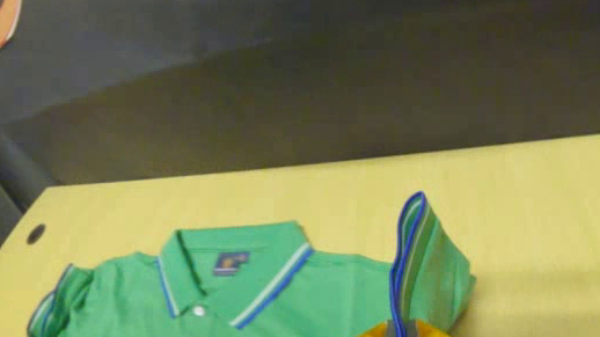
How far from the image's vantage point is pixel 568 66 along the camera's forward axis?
0.832 feet

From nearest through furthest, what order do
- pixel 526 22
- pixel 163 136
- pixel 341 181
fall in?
pixel 526 22 < pixel 341 181 < pixel 163 136

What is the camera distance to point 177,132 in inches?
17.12

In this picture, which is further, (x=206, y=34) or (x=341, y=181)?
(x=341, y=181)

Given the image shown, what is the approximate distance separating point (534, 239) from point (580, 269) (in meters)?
0.050

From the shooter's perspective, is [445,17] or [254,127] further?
[254,127]

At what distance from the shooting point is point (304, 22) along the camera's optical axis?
288 mm

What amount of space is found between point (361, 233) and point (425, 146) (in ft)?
0.439

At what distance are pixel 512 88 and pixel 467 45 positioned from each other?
70mm

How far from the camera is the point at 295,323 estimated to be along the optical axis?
26.0 centimetres

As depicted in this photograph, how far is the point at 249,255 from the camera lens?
340 mm

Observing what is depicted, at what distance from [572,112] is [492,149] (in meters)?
0.099

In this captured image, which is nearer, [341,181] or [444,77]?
[444,77]

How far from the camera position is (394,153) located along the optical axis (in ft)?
1.304

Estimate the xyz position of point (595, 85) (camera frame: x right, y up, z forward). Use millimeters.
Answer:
(272, 92, 259)

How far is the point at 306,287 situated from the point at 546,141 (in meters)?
0.298

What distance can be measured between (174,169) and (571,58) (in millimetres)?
497

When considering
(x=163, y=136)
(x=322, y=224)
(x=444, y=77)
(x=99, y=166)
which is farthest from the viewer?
(x=99, y=166)

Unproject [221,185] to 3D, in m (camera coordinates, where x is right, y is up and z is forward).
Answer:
(-0.100, -0.025, 0.463)

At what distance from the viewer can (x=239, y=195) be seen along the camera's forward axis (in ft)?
1.425

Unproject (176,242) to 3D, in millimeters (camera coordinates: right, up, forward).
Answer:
(-137, -88, 379)

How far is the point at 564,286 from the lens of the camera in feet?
0.654

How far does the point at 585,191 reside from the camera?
0.849 ft
